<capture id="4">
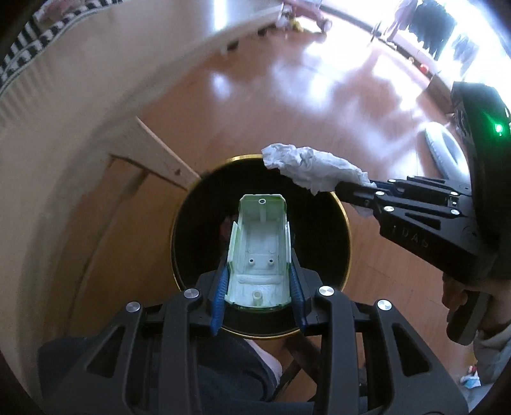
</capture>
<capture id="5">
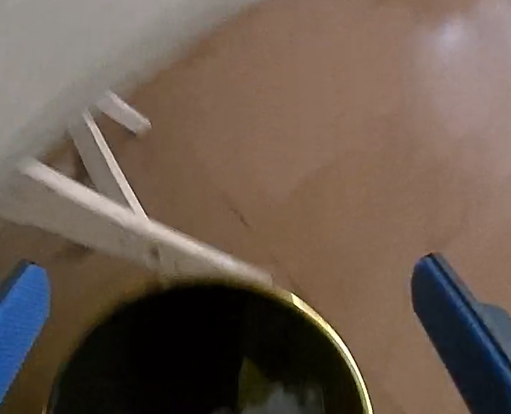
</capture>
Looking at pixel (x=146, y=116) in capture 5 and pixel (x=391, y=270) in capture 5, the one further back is pixel (x=146, y=116) in capture 5.
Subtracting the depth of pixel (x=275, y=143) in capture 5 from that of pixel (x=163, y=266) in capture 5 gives -305 millimeters.
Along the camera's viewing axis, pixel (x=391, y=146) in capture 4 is 756 millimeters out.
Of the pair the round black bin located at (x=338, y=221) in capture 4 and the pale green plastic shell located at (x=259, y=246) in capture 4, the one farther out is the round black bin.
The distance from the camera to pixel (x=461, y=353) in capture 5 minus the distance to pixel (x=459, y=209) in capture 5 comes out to -509 millimeters.
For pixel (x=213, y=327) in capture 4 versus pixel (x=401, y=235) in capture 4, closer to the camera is pixel (x=213, y=327) in capture 4.
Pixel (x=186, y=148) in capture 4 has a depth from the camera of 582 millimeters.
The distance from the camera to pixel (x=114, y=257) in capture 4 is 469 millimeters.
